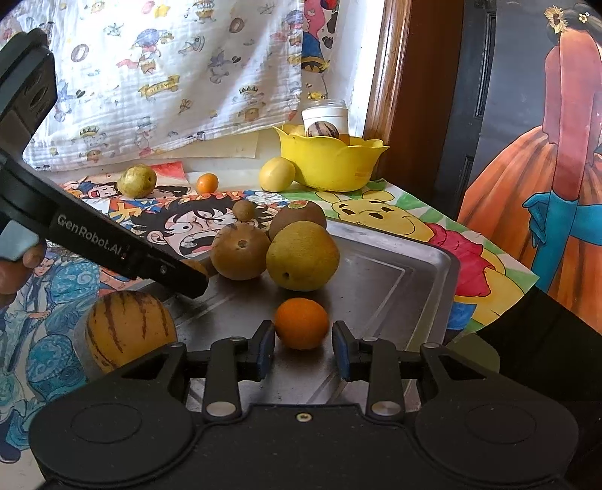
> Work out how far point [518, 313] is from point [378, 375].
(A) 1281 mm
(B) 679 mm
(B)
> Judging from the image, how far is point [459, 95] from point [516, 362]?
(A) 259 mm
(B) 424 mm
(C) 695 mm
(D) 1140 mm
(C)
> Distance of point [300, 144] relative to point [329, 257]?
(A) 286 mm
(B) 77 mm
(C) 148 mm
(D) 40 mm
(A)
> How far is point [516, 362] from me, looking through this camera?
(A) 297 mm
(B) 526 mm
(B)
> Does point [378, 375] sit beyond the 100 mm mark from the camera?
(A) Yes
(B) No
(B)
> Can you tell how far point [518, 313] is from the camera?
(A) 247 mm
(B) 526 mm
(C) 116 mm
(B)
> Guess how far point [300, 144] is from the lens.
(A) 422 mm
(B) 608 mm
(A)
